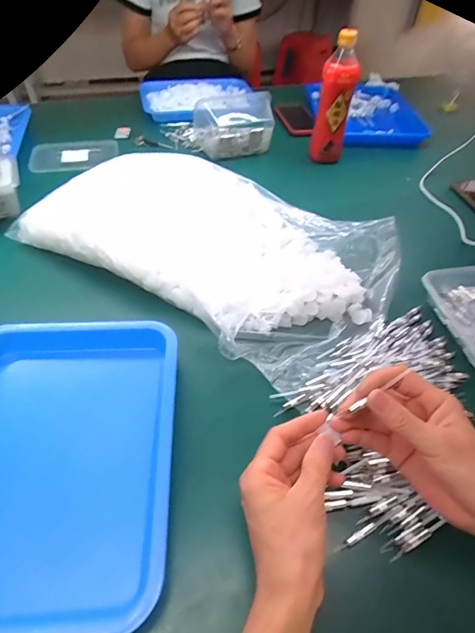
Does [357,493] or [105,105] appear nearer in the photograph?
[357,493]

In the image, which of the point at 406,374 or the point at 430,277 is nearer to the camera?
the point at 406,374

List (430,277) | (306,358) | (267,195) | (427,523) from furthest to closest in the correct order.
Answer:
(267,195)
(430,277)
(306,358)
(427,523)

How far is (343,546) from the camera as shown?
311 mm

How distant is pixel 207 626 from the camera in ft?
0.939

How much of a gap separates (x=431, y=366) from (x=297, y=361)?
14.8 centimetres

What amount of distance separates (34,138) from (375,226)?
1175 millimetres

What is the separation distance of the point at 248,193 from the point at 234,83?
2.409 ft

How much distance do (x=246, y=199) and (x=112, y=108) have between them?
858 millimetres

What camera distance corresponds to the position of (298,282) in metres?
0.505

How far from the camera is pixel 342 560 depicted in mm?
307

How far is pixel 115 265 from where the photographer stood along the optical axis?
48.6 centimetres

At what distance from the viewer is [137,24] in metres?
1.199

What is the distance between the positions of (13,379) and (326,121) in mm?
720

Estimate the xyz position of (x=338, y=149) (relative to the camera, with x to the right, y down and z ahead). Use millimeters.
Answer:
(213, -355, 796)

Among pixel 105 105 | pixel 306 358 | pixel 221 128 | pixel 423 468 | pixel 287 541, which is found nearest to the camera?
pixel 287 541

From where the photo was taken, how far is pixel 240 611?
29.0cm

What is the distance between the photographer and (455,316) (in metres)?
0.466

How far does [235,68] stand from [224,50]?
0.071 m

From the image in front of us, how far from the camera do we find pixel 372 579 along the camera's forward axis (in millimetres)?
301

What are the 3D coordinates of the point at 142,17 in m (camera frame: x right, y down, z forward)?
(-0.302, -0.950, 1.193)

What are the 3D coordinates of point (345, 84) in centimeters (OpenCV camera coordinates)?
(20.5, -43.9, 70.9)

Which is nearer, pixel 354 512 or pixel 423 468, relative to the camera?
pixel 423 468
